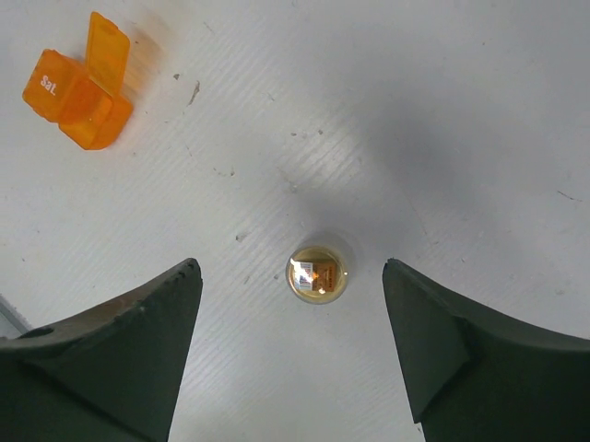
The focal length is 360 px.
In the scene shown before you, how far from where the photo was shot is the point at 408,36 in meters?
0.202

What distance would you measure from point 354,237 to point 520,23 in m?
0.147

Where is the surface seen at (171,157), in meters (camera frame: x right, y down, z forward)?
(-0.084, -0.045, 0.241)

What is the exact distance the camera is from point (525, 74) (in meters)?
0.194

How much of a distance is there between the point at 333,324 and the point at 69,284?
0.671 feet

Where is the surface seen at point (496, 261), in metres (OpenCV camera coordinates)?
(0.119, 0.023, 0.213)

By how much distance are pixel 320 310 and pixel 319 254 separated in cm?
4.4

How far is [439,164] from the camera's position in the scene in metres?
0.210

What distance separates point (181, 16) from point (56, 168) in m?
0.142

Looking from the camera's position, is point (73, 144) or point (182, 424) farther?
point (182, 424)

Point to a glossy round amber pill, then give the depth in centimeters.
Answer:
[318, 274], 22.0 centimeters

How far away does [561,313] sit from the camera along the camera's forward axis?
21.0 cm

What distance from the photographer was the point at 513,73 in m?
0.195

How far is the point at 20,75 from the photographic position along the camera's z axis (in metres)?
0.252

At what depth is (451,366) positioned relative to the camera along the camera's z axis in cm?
8.7

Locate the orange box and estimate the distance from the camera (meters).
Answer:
[78, 87], 0.222 meters

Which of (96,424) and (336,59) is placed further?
(336,59)

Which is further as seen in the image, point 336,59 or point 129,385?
point 336,59

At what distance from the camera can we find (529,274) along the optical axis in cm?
21.0
